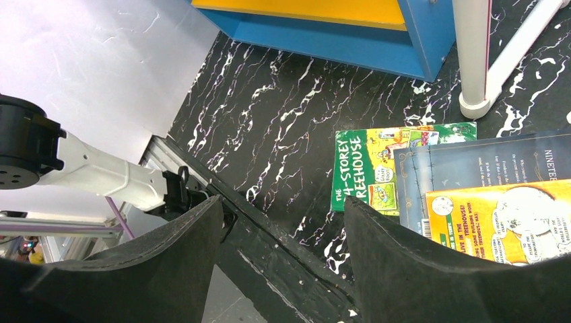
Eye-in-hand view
Q: Does the spot at pixel (x=76, y=95) or the spot at pixel (x=493, y=83) sit farther from the camera?
A: the spot at pixel (x=76, y=95)
Q: is the camera less than 100 centimetres away from the spot at pixel (x=336, y=33)
A: yes
Q: Is the spot at pixel (x=203, y=19) or is the spot at pixel (x=242, y=121) the farther one from the camera?
A: the spot at pixel (x=203, y=19)
Q: Seen from the camera, which is farther off, the spot at pixel (x=70, y=184) or the spot at pixel (x=147, y=73)?
A: the spot at pixel (x=147, y=73)
Q: need distance the spot at pixel (x=493, y=83) to the spot at pixel (x=336, y=33)
A: 29.0 centimetres
Q: Find the real distance, not the image one, between the spot at pixel (x=147, y=73) and the spot at pixel (x=76, y=95).
A: 17.1 centimetres
Q: In the actual world, the spot at pixel (x=70, y=184) is how far from the spot at pixel (x=203, y=19)?
A: 58.0 centimetres
